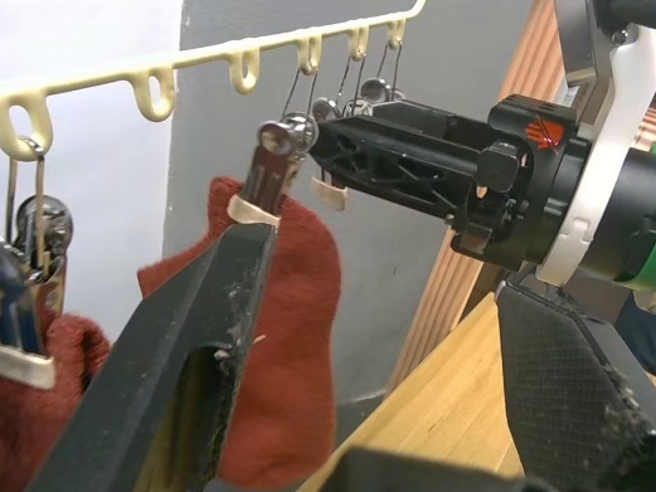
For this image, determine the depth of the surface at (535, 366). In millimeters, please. 82 mm
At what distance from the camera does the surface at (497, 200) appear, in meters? 0.148 m
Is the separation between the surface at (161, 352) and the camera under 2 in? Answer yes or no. No
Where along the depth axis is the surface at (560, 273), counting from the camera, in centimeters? 15.7 cm
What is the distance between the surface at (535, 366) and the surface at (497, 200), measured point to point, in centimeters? 7.6 cm
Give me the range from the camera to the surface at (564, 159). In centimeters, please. 14.6 cm
